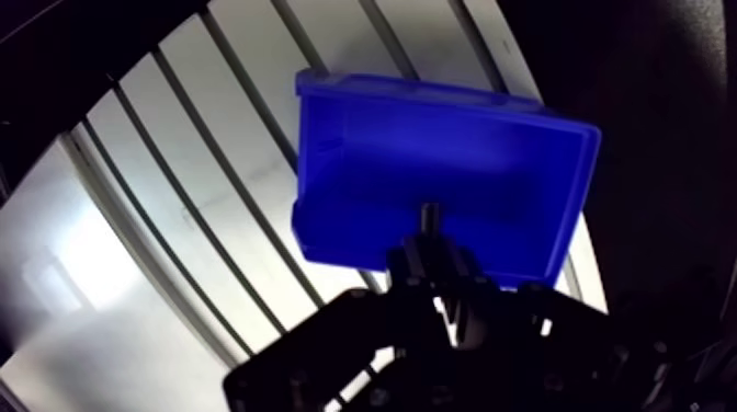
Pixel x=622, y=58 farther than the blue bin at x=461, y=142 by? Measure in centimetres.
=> Around 74.7 centimetres.
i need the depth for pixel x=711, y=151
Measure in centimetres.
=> Around 106.7 centimetres.
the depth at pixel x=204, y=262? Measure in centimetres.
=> Around 34.8 centimetres.
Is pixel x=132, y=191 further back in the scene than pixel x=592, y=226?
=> Nope.
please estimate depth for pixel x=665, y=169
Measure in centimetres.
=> Around 113.4 centimetres.
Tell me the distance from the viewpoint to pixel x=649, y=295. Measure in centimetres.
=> Around 133.2 centimetres.
